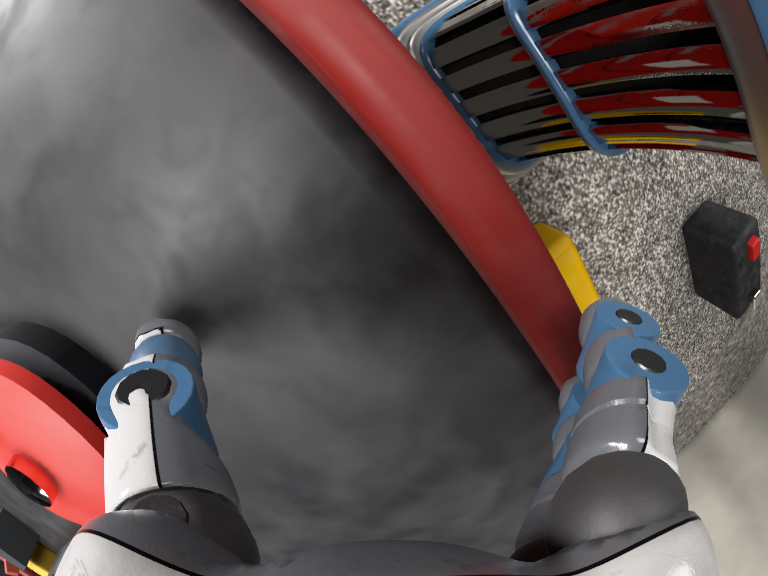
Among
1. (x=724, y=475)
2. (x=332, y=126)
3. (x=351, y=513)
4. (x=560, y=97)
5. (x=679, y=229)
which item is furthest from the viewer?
(x=724, y=475)

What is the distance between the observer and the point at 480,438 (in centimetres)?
16.2

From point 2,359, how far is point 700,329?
222.9cm

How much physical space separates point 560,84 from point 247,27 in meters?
0.454

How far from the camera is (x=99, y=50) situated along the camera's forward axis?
0.075m

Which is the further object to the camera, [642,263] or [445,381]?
[642,263]

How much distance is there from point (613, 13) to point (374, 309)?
39.9cm

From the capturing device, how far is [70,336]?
11.3cm

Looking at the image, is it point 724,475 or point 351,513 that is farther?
point 724,475

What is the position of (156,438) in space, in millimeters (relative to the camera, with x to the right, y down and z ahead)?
(-44, 29, 56)

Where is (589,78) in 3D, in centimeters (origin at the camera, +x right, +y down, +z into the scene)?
(24.8, -25.3, 33.5)

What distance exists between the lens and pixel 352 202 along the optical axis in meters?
0.110

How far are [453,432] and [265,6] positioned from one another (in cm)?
17.3

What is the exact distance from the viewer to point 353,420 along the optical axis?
5.72 inches

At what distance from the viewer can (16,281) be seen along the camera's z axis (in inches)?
3.88

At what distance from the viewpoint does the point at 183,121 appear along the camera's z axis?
9.2 cm

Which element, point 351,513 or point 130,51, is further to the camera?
point 351,513

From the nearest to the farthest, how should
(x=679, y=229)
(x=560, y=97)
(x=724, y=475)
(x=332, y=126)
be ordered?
(x=332, y=126) < (x=560, y=97) < (x=679, y=229) < (x=724, y=475)

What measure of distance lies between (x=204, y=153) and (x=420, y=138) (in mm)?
67

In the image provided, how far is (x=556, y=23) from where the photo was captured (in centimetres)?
32.6

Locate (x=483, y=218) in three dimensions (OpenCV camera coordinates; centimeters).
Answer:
(2.5, -1.7, 8.6)

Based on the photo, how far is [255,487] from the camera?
0.517 ft

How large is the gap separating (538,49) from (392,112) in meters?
0.446
